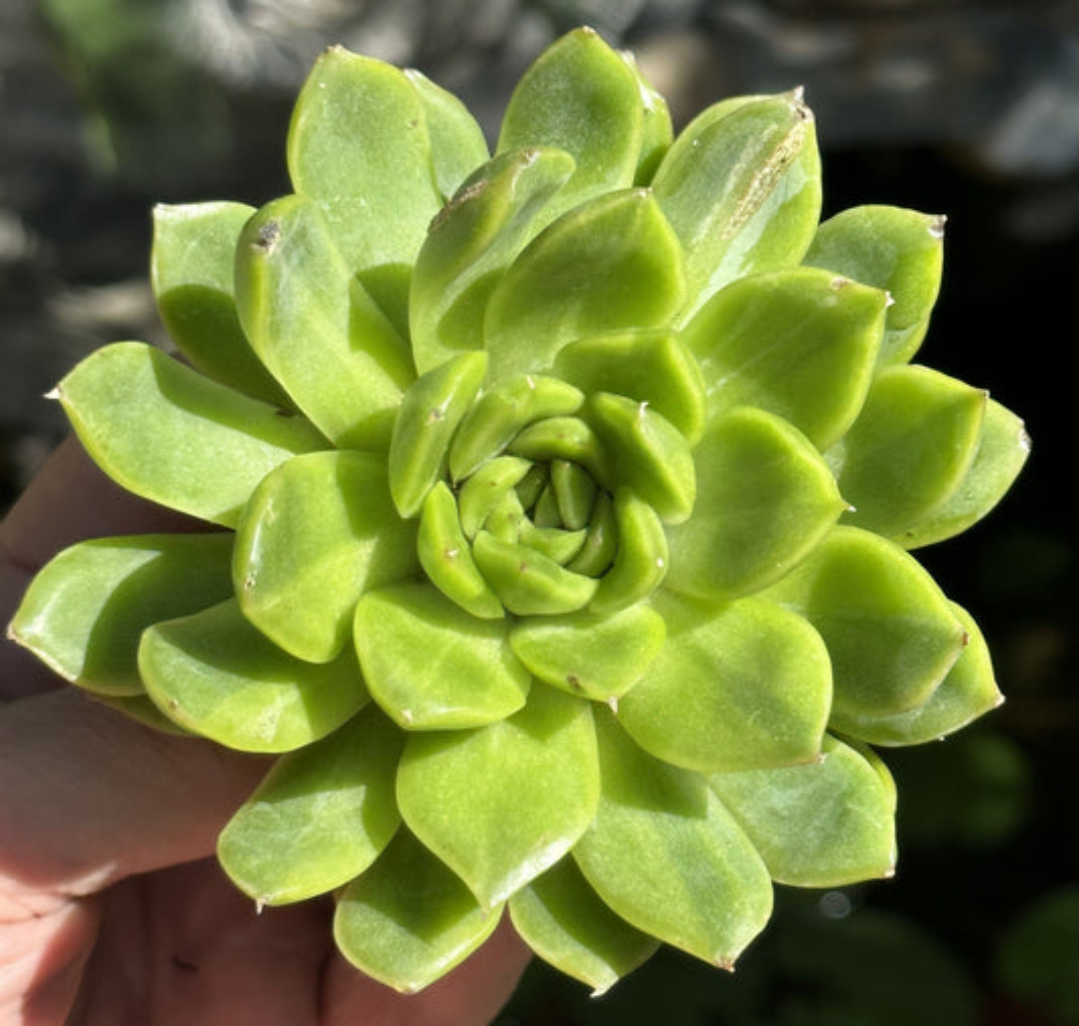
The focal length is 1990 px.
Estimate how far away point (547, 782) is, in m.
0.19
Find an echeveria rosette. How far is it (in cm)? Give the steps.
Position in the image: (539, 517)
Edge pixels: (158, 209), (887, 865)
Size in the image = √((887 − 158)² + (865 − 209)²) = 981 px
Real size ≈ 9.4 cm
Depth = focal length × real size / size in the image = 1990 × 9.4 / 981 = 19.1 cm
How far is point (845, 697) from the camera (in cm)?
19.2
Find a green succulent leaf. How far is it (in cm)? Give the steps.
Position in the image: (369, 166)
Edge pixels: (343, 47), (401, 326)
Size in the image = √((401 − 343)² + (326 − 47)²) = 285 px
Real size ≈ 2.8 cm
Depth = focal length × real size / size in the image = 1990 × 2.8 / 285 = 19.6 cm
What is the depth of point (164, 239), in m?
0.20
